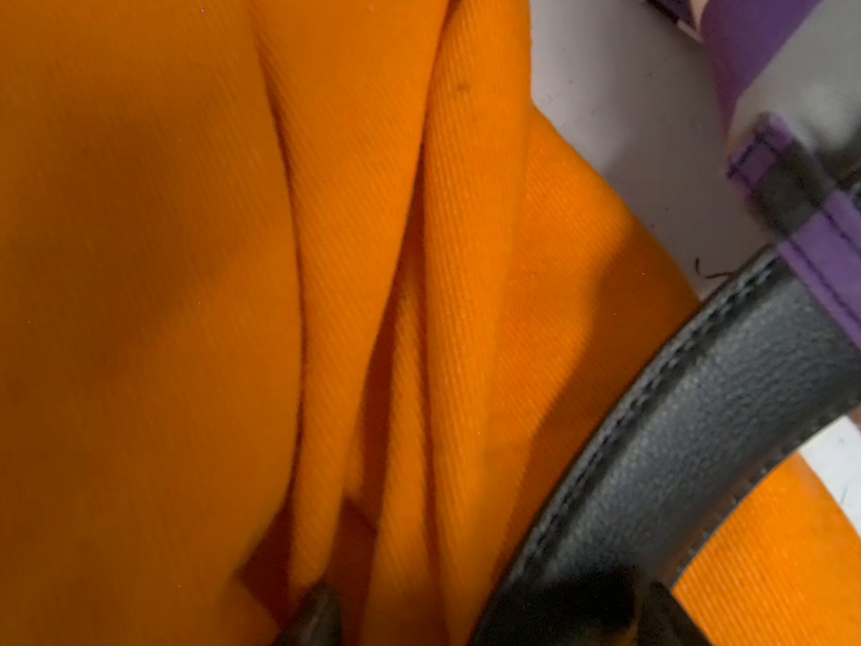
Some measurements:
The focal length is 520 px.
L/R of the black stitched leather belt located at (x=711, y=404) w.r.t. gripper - right
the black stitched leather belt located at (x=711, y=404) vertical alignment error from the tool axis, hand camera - 0.04 meters up
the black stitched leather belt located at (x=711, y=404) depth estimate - 0.08 meters
